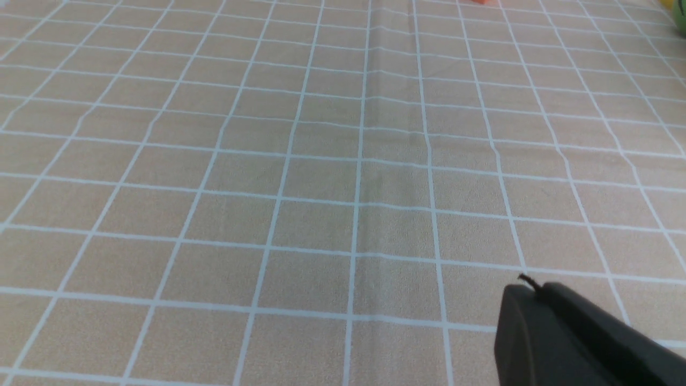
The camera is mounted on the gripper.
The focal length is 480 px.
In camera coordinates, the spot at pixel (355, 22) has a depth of 472 millimeters.
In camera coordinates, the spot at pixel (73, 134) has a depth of 323 millimeters.
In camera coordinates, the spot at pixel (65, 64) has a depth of 383 millimeters.
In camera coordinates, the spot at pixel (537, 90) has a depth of 411 millimeters.
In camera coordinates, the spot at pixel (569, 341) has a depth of 92 millimeters.
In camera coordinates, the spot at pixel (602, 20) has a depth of 516 millimeters.
